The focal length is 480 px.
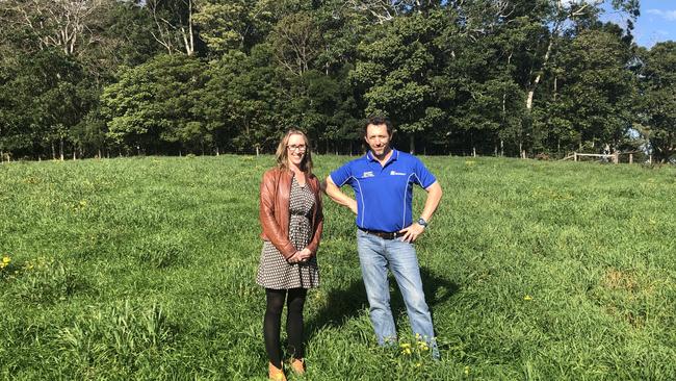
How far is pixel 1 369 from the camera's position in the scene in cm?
412

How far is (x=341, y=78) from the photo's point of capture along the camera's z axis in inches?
1880

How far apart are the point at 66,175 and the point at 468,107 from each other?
127 feet

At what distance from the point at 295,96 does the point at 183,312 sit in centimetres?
4383

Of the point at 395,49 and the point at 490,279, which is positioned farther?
the point at 395,49

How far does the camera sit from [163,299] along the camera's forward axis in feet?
18.9

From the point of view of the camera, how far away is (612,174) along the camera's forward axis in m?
21.4

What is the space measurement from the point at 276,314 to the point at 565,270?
4868 millimetres

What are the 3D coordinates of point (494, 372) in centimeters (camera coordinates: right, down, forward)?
(145, 168, 442)

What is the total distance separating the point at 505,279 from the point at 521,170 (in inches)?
721

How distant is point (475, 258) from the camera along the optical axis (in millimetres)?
7762

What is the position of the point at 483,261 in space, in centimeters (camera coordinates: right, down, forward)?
(231, 113, 758)

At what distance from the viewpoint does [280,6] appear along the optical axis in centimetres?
5569

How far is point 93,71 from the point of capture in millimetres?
46875

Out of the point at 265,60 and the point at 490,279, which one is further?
the point at 265,60

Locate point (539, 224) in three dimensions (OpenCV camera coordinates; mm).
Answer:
(4410, 741, 10445)

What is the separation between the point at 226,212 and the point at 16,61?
137ft

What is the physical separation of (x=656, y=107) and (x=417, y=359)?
58248mm

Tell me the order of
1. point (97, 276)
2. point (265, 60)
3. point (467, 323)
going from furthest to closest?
point (265, 60), point (97, 276), point (467, 323)

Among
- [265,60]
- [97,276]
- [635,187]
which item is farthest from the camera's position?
[265,60]

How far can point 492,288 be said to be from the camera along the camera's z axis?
20.7 feet

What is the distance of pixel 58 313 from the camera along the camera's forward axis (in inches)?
204

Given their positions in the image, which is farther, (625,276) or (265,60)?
(265,60)
